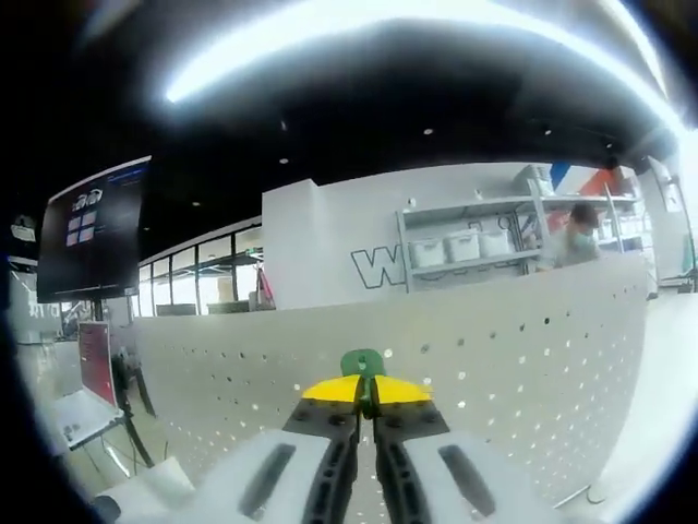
1. Let me know whether the white pegboard near (x=524, y=360) is farther from the camera than 0.3m.
No.
2. Work out how far the white pegboard near (x=524, y=360) is from the spot at pixel (x=397, y=154). I need it in meters. Digits only.
2.786
3. Compute the depth of the spot at pixel (x=274, y=94) in camera coordinates. I need it in meters. Digits only.
1.408
